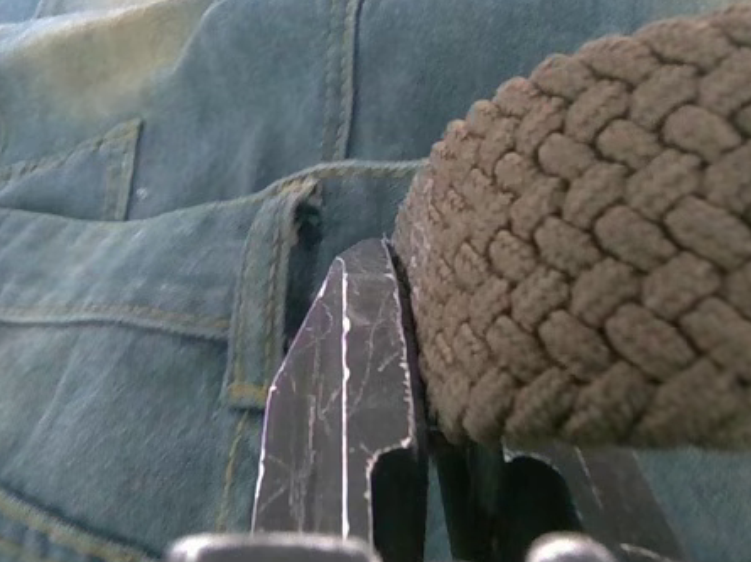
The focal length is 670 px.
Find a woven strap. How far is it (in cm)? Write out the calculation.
Location: (650, 242)
Endpoints: (648, 26), (648, 446)
Size in pixels = 446 − 26 = 420 px
Physical size ≈ 3.6 cm
Distance from the camera = focal length × physical size / size in pixels = 670 × 3.6 / 420 = 5.7 cm
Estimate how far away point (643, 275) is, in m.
0.054
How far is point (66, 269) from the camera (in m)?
0.213
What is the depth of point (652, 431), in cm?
5.2
